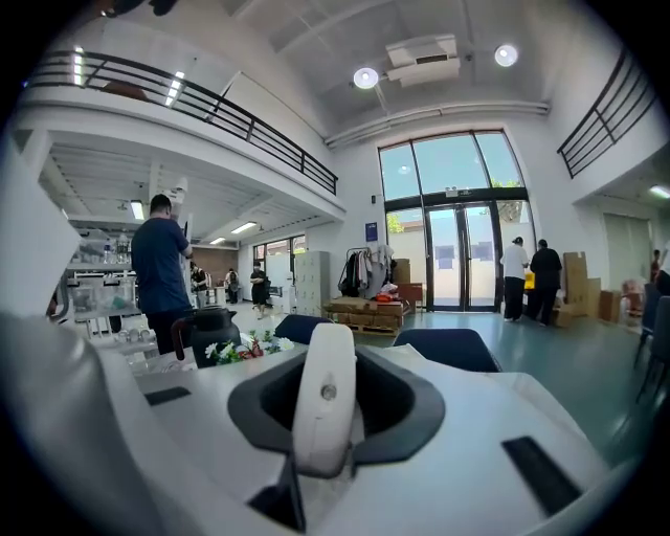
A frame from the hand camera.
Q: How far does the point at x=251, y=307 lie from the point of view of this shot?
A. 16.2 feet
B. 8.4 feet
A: A
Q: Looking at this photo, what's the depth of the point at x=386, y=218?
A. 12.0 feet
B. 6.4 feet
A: A
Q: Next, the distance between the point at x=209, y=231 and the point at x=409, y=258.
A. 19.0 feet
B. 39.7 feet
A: A
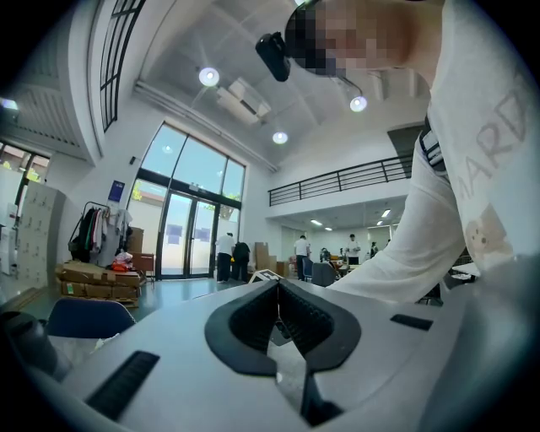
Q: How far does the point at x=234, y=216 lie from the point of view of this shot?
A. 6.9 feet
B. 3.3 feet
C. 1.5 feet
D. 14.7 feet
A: D
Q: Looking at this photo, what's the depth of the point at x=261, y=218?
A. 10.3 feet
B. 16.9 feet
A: B
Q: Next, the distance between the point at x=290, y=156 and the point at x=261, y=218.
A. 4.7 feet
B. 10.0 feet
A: B
